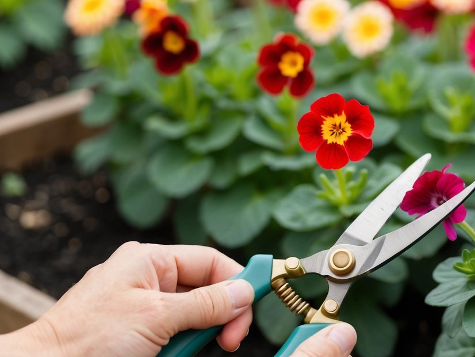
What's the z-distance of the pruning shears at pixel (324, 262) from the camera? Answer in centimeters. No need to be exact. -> 56 centimeters
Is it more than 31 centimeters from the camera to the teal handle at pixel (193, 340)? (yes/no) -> Yes
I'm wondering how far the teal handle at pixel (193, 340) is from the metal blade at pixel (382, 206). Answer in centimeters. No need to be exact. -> 11 centimeters
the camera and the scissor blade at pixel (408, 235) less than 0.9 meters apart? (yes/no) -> Yes
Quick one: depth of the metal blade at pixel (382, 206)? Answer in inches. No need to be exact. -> 22 inches
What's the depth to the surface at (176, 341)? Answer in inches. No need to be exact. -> 21 inches
